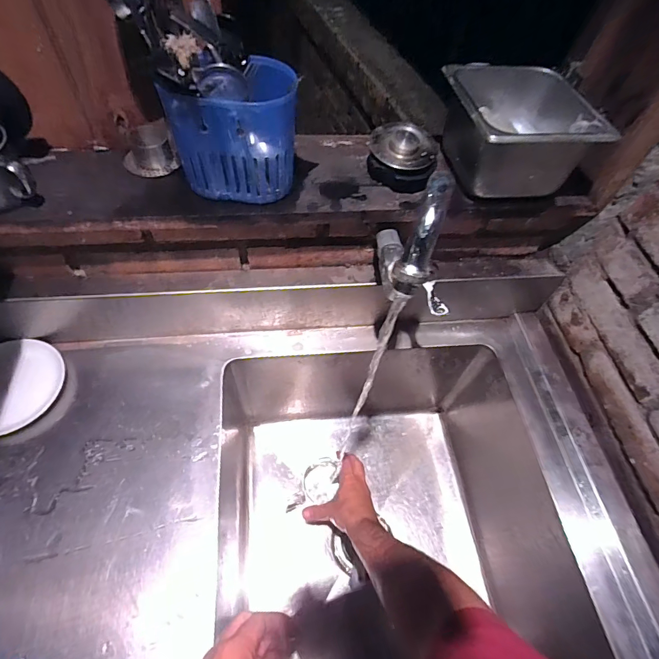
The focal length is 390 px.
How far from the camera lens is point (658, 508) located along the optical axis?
0.50m

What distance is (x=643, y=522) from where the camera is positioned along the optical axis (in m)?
0.52

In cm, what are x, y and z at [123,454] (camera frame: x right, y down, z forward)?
(-28.3, 17.1, 53.8)

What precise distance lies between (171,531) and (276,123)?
0.50 m

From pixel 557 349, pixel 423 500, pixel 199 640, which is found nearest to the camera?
pixel 199 640

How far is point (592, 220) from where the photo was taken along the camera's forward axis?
0.55 m

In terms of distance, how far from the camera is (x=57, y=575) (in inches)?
17.98

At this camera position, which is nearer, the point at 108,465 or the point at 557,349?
the point at 108,465

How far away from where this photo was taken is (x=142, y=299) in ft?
1.87

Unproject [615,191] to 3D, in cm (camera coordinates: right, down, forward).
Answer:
(36.7, -17.8, 50.5)

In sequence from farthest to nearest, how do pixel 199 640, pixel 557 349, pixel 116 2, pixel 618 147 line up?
pixel 557 349 → pixel 618 147 → pixel 199 640 → pixel 116 2

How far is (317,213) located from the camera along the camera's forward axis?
478 mm

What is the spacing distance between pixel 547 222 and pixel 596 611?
19.95 inches

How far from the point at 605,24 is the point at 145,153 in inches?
23.41

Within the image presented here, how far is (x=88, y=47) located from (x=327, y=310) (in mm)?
421

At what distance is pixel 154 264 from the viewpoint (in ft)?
1.80

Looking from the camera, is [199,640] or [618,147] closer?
[199,640]

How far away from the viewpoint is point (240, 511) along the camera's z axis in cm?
74.3

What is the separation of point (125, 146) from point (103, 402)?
356 millimetres

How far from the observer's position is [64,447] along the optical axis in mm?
536

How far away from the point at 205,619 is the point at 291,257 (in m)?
0.46

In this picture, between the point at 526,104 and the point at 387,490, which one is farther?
the point at 387,490

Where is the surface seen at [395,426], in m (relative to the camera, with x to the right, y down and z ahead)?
(0.150, 0.220, 0.891)
